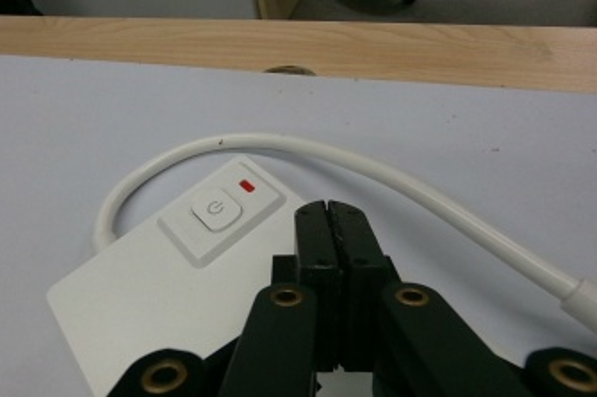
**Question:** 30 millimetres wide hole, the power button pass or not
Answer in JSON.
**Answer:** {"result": true}

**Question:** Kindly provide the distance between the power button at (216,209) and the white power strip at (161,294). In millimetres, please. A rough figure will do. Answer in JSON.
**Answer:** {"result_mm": 33}

